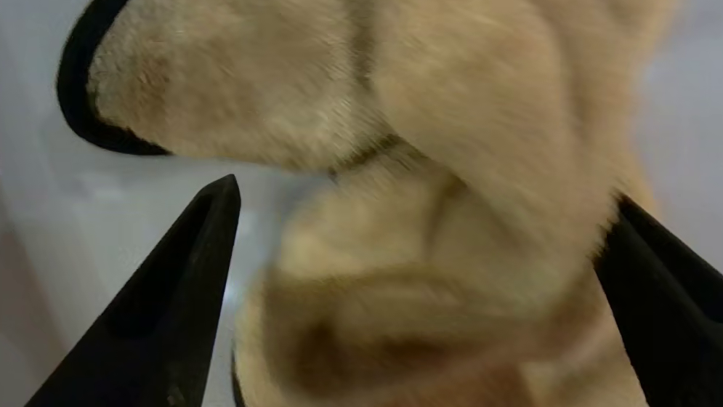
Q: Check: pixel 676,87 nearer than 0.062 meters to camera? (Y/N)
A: N.
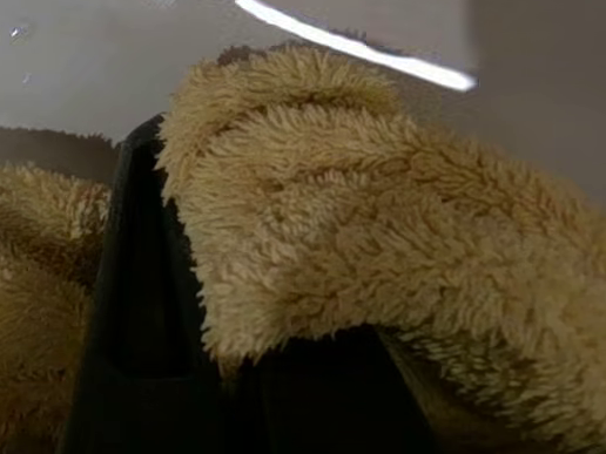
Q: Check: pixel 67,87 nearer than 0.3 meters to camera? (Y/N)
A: Y.
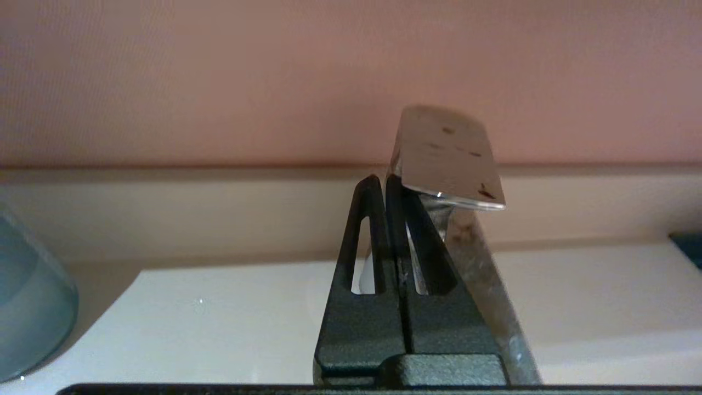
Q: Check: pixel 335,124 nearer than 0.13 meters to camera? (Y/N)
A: N.
